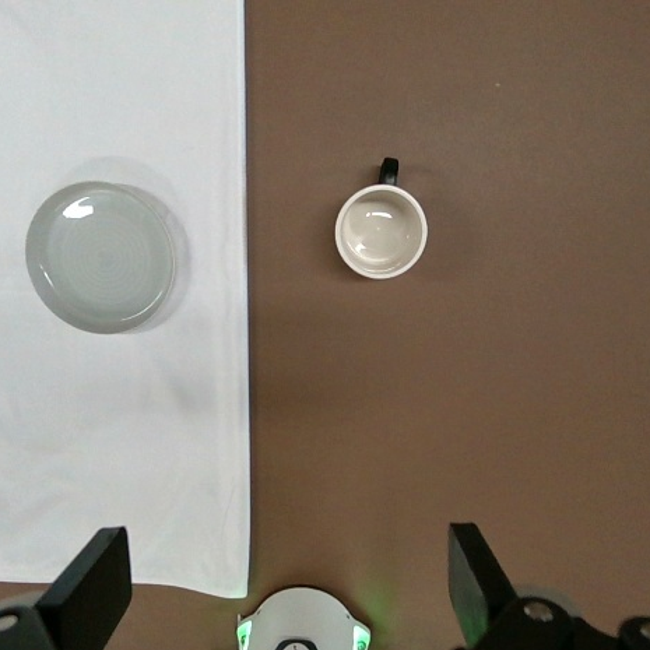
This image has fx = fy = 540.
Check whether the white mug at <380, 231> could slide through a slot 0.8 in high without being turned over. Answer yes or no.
no
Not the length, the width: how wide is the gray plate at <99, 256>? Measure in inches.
7.1
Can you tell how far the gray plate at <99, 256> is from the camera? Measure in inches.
26.1
